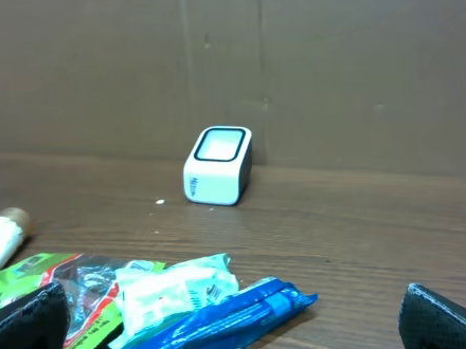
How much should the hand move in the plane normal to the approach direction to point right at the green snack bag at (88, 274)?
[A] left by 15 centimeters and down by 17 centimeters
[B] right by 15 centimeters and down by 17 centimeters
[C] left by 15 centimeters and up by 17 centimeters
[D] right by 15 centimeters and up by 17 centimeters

[A] left by 15 centimeters and down by 17 centimeters

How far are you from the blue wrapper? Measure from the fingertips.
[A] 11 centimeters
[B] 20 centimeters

[B] 20 centimeters

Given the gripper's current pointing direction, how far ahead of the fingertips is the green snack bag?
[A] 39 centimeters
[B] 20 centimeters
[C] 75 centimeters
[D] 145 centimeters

[B] 20 centimeters

